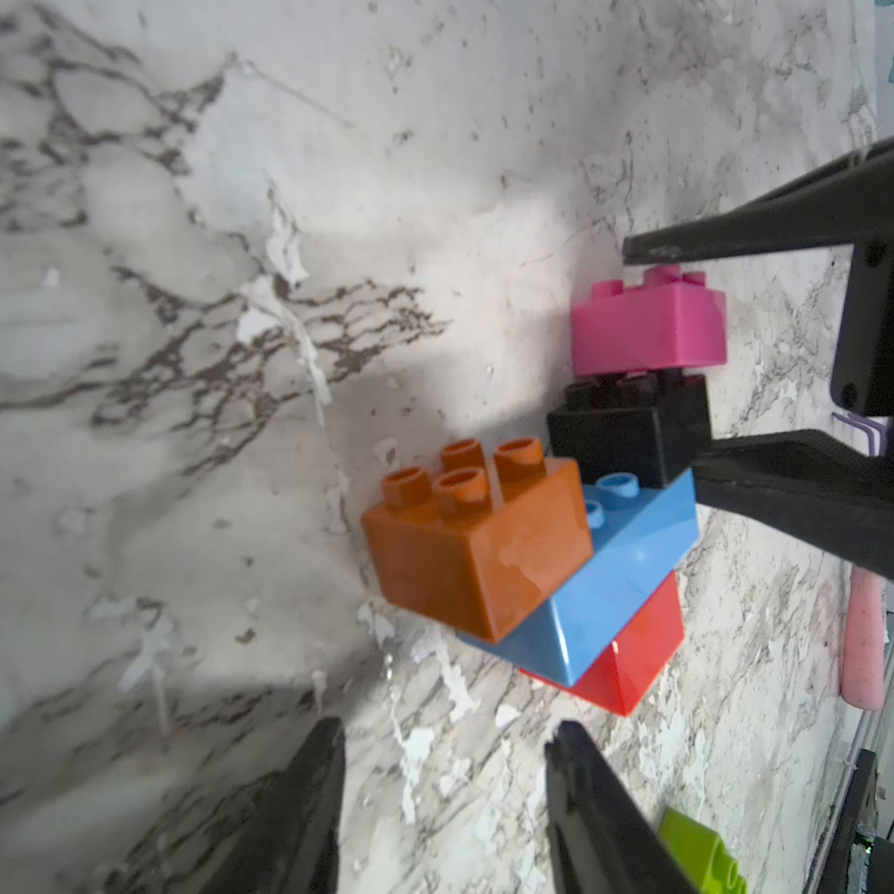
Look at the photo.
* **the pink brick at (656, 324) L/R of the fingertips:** right
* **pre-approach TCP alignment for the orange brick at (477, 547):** 0 cm right, 4 cm up
